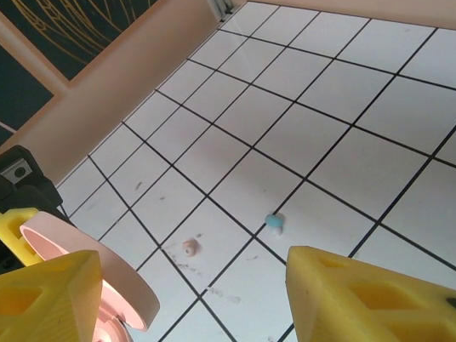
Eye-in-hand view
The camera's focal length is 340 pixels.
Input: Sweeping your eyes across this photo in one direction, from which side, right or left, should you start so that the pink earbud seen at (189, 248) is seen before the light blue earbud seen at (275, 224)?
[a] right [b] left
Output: b
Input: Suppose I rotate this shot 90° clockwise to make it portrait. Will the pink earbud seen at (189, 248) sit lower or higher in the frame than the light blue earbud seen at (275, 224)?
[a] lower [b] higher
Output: b
